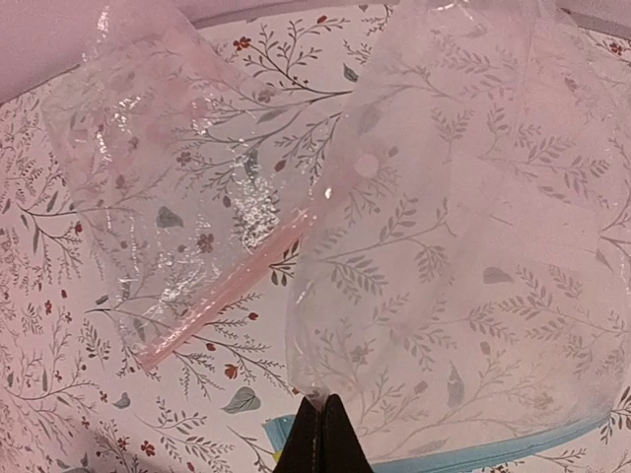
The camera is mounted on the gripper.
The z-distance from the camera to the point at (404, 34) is 24.6 centimetres.
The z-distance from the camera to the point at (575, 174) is 19.6 centimetres.
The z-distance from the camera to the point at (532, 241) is 19.7 centimetres.
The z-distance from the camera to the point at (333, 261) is 22.7 centimetres.
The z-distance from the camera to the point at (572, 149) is 19.9 centimetres.
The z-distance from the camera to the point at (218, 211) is 25.5 centimetres.
